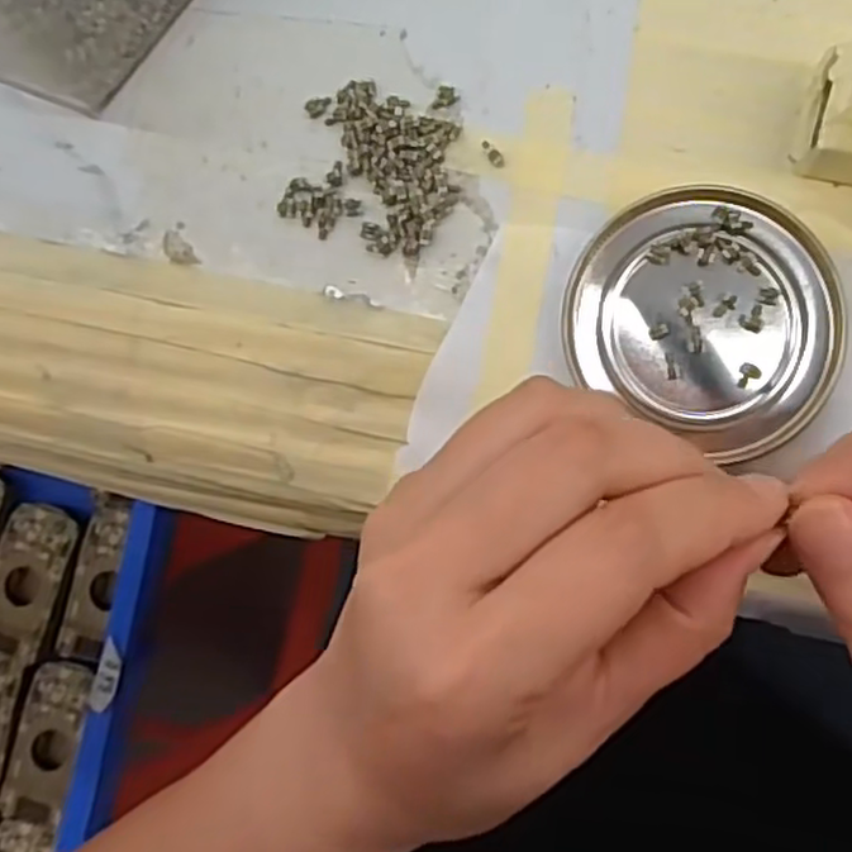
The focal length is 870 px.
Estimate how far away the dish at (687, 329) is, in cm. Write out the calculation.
Opposite edges: (562, 329), (845, 329)
Physical span ≈ 8.3 cm
Span in pixels = 845 − 562 = 283 px
Distance = focal length × physical span ÷ span in pixels = 870 × 8.3 ÷ 283 = 25.5 cm
